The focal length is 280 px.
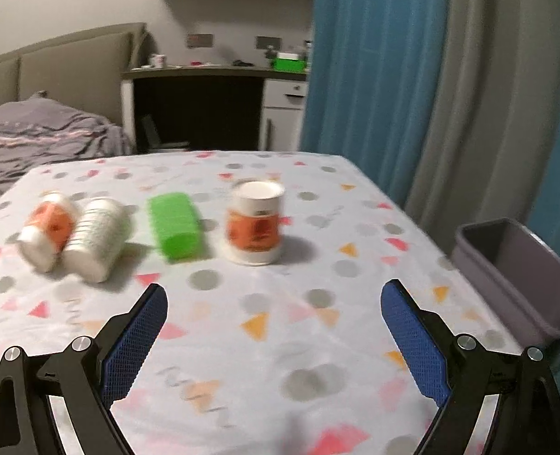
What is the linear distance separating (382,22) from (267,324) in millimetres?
850

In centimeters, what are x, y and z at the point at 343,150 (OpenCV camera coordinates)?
(23.6, -28.0, 99.4)

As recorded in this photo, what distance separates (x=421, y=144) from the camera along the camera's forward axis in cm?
57.5

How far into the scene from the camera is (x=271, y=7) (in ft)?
4.737

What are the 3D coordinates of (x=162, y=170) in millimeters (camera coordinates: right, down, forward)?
(-223, -106, 496)

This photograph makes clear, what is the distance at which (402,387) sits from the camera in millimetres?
194

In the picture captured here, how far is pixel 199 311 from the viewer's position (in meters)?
0.246

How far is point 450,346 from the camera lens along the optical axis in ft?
0.222

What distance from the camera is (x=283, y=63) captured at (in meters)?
1.483

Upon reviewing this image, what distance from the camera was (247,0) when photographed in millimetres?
1383

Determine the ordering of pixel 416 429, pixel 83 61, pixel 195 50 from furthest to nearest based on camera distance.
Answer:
1. pixel 195 50
2. pixel 83 61
3. pixel 416 429

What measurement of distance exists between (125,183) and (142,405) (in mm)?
390

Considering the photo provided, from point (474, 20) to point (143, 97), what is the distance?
1.505 m

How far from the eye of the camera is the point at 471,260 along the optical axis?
1.012 ft

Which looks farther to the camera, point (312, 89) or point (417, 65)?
point (312, 89)

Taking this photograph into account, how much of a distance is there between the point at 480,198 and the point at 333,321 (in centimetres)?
44.1

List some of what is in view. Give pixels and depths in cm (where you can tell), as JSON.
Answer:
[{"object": "green box", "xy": [176, 227], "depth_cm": 29.9}, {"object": "desk", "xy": [213, 76]}, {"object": "bin", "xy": [517, 281]}, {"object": "patterned tablecloth", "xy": [258, 359], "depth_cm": 21.3}, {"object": "orange-and-white bottle", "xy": [46, 230], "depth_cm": 23.2}, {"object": "white ribbed cup", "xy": [97, 240], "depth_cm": 23.7}]

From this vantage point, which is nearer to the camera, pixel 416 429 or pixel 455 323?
pixel 416 429
